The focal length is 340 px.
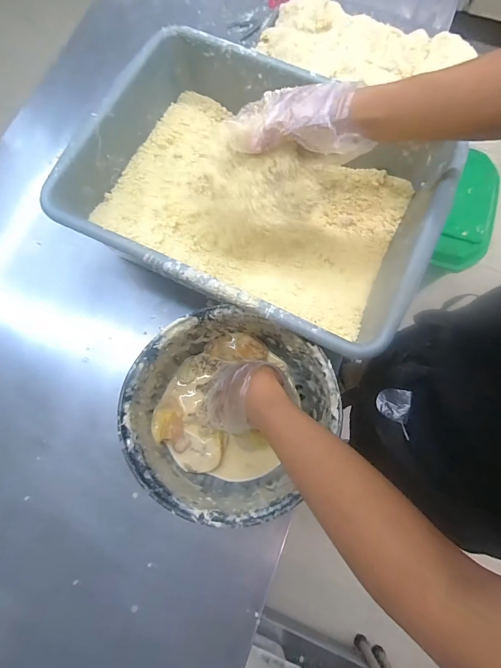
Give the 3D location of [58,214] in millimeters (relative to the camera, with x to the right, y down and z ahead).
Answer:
(-229, -143, 404)

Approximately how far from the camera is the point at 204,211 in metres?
0.49

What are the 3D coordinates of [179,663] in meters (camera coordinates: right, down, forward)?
(-0.087, 0.406, 0.417)

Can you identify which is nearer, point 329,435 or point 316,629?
point 329,435

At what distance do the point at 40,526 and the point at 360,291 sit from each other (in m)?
0.54

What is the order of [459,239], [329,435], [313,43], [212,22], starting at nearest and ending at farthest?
[329,435], [313,43], [212,22], [459,239]

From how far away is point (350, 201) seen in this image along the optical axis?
1.765 ft

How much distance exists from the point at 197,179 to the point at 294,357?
0.31m

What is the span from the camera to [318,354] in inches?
15.06

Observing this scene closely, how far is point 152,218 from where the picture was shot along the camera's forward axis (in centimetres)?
48.0

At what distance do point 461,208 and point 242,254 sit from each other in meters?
0.74

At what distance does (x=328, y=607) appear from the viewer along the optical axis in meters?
1.18

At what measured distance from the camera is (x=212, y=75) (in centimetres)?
51.4

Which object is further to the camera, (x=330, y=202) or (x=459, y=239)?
(x=459, y=239)

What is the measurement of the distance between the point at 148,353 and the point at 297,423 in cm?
18.3

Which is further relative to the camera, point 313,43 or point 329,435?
point 313,43

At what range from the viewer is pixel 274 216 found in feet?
1.41

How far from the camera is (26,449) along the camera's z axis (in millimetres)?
475

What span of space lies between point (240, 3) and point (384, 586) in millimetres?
984

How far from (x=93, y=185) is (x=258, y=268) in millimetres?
258

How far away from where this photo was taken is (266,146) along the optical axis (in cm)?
38.8

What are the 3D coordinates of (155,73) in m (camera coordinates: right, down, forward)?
(-0.138, -0.375, 0.488)

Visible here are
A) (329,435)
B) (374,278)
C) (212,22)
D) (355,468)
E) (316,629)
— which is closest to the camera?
(355,468)
